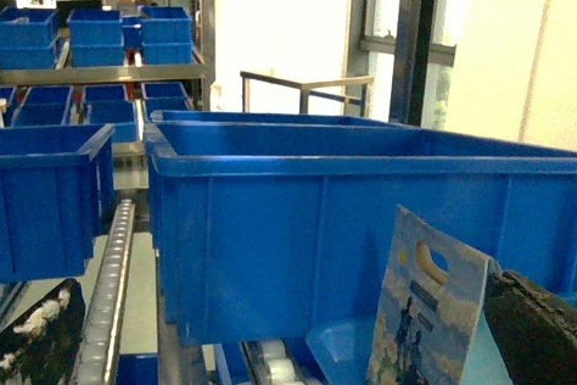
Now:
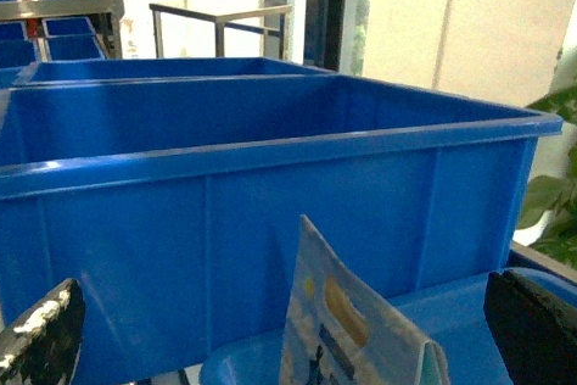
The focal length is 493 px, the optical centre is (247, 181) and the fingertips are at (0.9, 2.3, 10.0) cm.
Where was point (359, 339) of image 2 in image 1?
[441, 281]
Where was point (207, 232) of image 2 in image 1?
[321, 222]
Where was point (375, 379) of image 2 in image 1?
[453, 302]
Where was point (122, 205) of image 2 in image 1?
[263, 192]
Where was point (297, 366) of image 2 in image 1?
[390, 321]
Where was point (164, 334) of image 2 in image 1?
[281, 303]
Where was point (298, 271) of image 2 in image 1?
[393, 247]
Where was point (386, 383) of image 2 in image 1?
[461, 300]
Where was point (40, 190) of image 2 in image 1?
[213, 173]
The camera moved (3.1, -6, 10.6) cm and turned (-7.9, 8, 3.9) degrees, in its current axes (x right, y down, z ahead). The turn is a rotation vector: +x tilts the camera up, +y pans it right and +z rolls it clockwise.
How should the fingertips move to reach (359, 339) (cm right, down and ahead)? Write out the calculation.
Match in image 1: (441, 281)
Lens distortion: small
Corrected for the turn = (441, 281) rotated by (7.9, -8, -3.9) degrees = (366, 199)
Parallax in y = 199 − 339 = -140 px
Pixels from centre = 199 − 181 = 18 px
Depth = (focal length × move down − pixels from centre × move ahead) / parallax = (493 × (-6) − 18 × 10.6) / (-140) = (-2958 − 190.8) / (-140) = -3148.8 / (-140) = 22.5 cm
Right of the camera = (x − centre x) × depth / focal length = (359 − 247) × 22.5 / 493 = 5.1 cm
Down from the camera = (y − centre y) × depth / focal length = (339 − 181) × 22.5 / 493 = 7.2 cm
Offset = (right, down, depth) − fingertips = (5.1, 7.2, 22.5) − (0.9, 2.3, 10.0) = (4.2, 4.9, 12.5) cm
Between the fingers? no
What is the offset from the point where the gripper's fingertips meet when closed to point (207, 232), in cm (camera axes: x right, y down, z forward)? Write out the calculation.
Match in image 1: (321, 222)
Lens distortion: small
Corrected for the turn = (321, 222) rotated by (7.9, -8, -3.9) degrees = (252, 151)
Parallax in y = 151 − 232 = -81 px
Pixels from centre = 151 − 181 = -30 px
Depth = (focal length × move down − pixels from centre × move ahead) / parallax = (493 × (-6) − (-30) × 10.6) / (-81) = (-2958 − (-318)) / (-81) = -2640 / (-81) = 32.6 cm
Right of the camera = (x − centre x) × depth / focal length = (207 − 247) × 32.6 / 493 = -2.6 cm
Down from the camera = (y − centre y) × depth / focal length = (232 − 181) × 32.6 / 493 = 3.4 cm
Offset = (right, down, depth) − fingertips = (-2.6, 3.4, 32.6) − (0.9, 2.3, 10.0) = (-3.5, 1.1, 22.6) cm
Between the fingers? no
